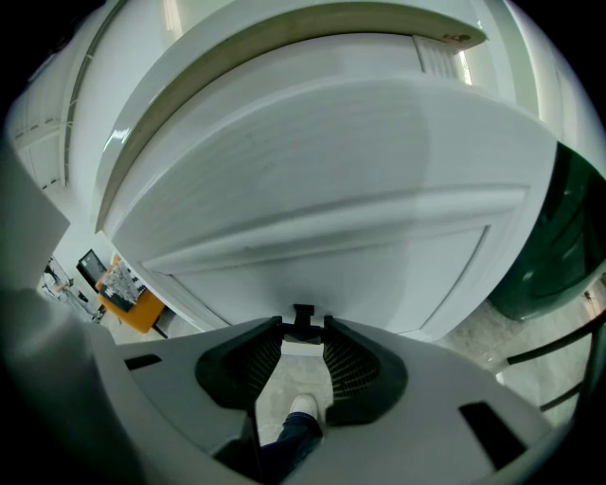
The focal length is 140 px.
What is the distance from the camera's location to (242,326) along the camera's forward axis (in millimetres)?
81

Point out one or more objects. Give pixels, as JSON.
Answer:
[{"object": "dark green bin", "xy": [554, 247]}, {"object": "small black drawer handle", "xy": [304, 315]}]

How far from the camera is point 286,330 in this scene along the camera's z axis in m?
0.095

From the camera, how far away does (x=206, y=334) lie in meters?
0.063
